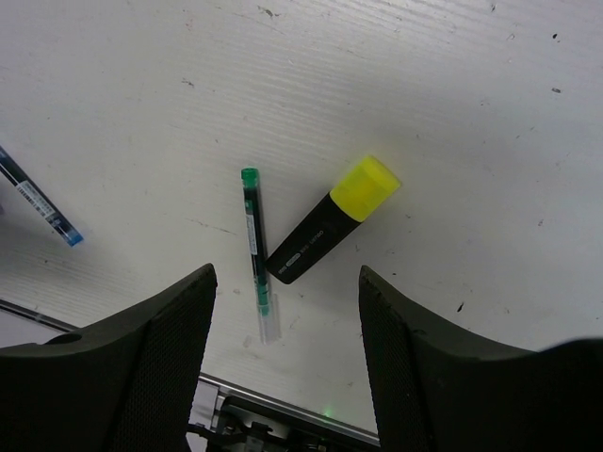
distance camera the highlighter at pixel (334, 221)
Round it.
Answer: About 22 cm from the camera.
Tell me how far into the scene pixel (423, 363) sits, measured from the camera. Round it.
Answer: 7 cm or so.
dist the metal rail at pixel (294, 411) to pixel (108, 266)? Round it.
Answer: I get 21 cm.
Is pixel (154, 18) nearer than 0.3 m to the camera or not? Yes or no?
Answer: yes
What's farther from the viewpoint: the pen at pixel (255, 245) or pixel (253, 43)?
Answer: That would be the pen at pixel (255, 245).
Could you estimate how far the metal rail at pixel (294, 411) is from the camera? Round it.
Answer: Roughly 34 cm from the viewpoint.
